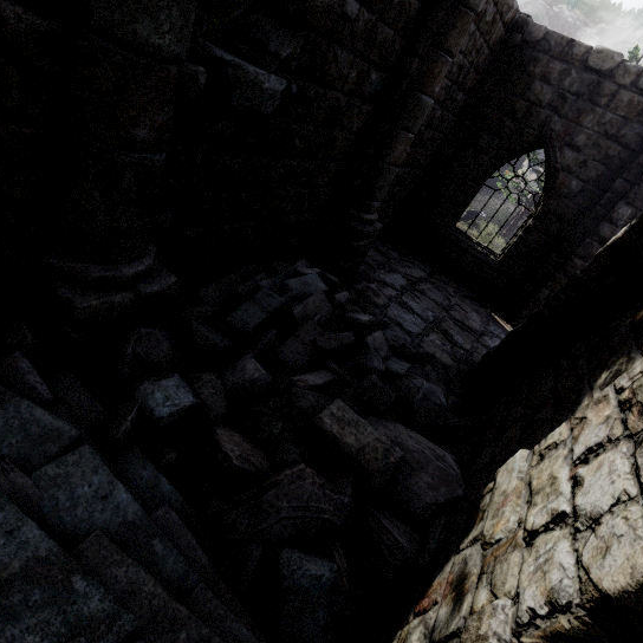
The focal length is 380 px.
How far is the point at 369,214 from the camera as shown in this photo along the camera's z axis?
742 cm

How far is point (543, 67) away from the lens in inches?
349

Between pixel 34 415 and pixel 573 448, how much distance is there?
3278mm

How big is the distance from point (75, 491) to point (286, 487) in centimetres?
135

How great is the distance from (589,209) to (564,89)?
2869mm

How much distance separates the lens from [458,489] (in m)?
3.52

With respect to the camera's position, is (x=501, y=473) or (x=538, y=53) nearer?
(x=501, y=473)

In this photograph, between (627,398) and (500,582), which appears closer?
(500,582)

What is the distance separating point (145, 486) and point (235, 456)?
677 millimetres

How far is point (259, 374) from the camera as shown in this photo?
3.82 meters

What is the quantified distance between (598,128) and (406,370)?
796 cm

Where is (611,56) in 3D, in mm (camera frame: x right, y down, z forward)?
(6314, -5784, 8186)

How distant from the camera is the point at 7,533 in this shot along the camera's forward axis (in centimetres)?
173

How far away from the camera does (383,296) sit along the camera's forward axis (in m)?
8.26

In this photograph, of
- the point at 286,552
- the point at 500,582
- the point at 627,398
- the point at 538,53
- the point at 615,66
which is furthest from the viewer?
the point at 538,53

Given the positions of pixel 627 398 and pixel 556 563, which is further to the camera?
pixel 627 398

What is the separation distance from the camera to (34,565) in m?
1.63

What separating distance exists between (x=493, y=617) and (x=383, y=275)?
26.0 ft

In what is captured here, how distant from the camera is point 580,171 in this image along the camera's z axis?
9.08 m

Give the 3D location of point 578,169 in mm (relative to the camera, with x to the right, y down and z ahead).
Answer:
(6165, -3651, 9082)

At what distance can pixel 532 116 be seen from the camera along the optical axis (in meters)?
9.24

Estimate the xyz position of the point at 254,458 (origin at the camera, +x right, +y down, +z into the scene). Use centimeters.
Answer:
(-54, 109, 304)

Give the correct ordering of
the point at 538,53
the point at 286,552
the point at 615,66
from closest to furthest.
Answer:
the point at 286,552 < the point at 615,66 < the point at 538,53
